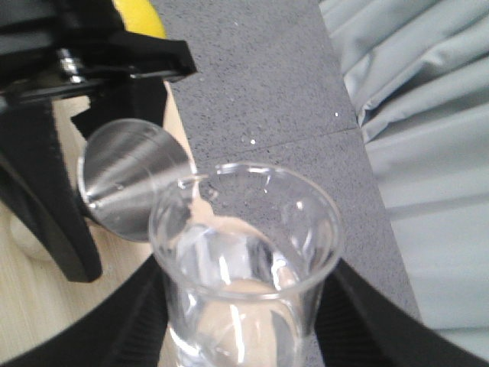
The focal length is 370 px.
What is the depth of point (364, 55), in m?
0.563
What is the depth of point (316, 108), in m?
0.515
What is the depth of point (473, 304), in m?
0.509
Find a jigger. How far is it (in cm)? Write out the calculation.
Pixel: (131, 158)
Edge pixels: (96, 221), (160, 128)
Apparent size = sqrt((160 - 96)**2 + (221 - 128)**2) = 113 px
True size ~ 4.2 cm
Depth = focal length * true size / apparent size = 370 * 4.2 / 113 = 13.8 cm
